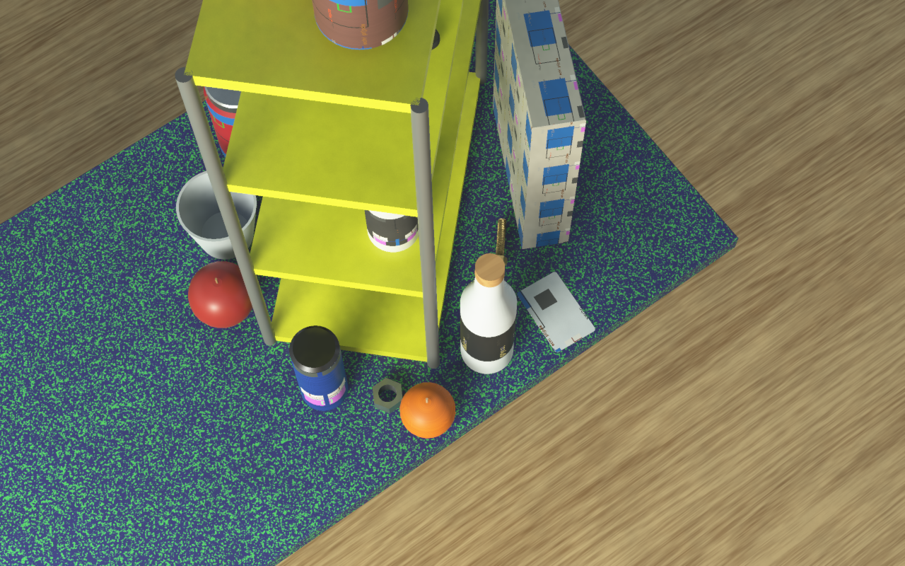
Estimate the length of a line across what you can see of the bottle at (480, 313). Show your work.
True size ≈ 5.8 cm
Opposite edges: (460, 313), (515, 313)
Size in pixels = 515 - 460 = 55 px
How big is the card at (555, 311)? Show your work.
True size ≈ 8.4 cm
Opposite edges: (535, 282), (576, 341)
Size in pixels = √((576 - 535)² + (341 - 282)²) = 72 px
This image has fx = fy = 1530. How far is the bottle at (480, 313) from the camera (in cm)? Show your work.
Distance = focal length × true size / size in pixels = 1530 × 5.8 / 55 = 161.3 cm
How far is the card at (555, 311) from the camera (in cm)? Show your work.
Distance = focal length × true size / size in pixels = 1530 × 8.4 / 72 = 178.5 cm
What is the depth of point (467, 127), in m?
1.834
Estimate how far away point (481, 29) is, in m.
1.760
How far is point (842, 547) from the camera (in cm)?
235.7
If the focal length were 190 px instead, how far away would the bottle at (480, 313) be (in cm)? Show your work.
Distance = focal length × true size / size in pixels = 190 × 5.8 / 55 = 20.0 cm
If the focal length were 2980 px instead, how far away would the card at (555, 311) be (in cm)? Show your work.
Distance = focal length × true size / size in pixels = 2980 × 8.4 / 72 = 347.7 cm
